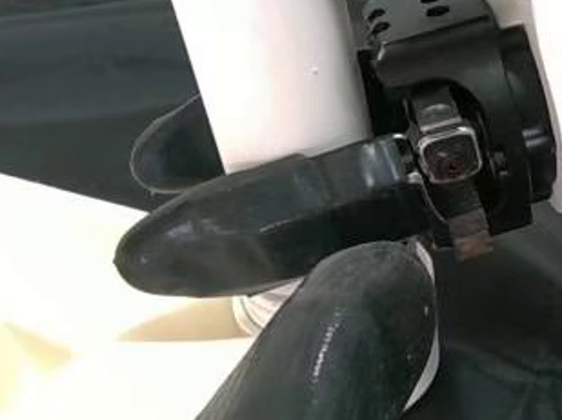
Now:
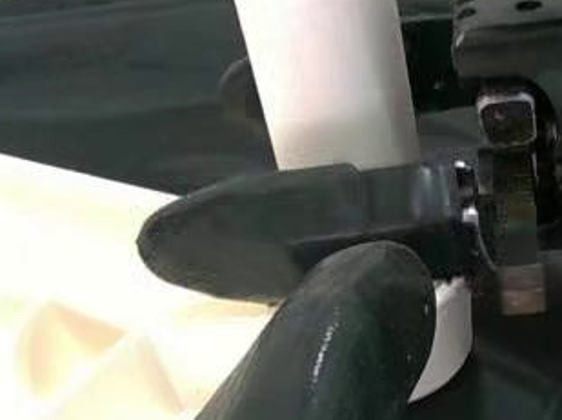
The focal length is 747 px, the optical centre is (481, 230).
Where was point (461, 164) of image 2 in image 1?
moved
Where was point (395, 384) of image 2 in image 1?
on the gripper
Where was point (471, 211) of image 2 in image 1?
moved
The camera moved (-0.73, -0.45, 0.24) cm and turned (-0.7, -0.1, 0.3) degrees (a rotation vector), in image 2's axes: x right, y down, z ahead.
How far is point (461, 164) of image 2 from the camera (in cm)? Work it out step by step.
Same point in image 1: it moved, so can't triangulate
Depth ≈ 15.2 cm
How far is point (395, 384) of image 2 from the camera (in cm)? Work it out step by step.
Same point in image 1: it moves with the camera, so can't triangulate
Depth ≈ 8.4 cm
